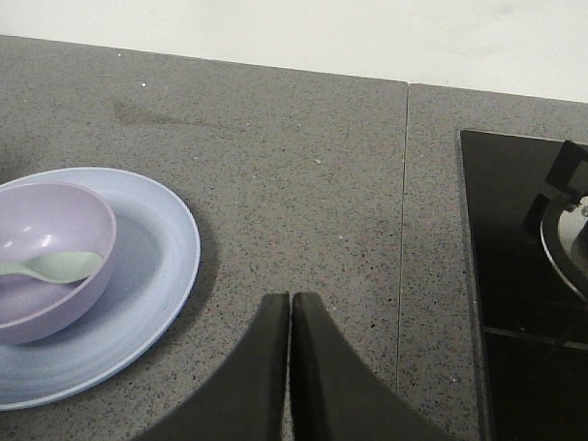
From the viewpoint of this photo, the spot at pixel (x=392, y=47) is 62.3 centimeters away.
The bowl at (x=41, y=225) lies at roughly 40.3 centimeters from the camera.
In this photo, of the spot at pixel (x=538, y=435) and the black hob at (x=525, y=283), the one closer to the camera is the spot at pixel (x=538, y=435).
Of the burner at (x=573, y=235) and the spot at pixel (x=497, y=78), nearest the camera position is the burner at (x=573, y=235).
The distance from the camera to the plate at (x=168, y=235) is 41.5 centimeters.
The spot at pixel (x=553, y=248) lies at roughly 41.4 centimeters from the camera.
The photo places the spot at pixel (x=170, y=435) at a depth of 6.2 centimeters.
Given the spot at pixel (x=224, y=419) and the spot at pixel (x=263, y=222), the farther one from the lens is the spot at pixel (x=263, y=222).
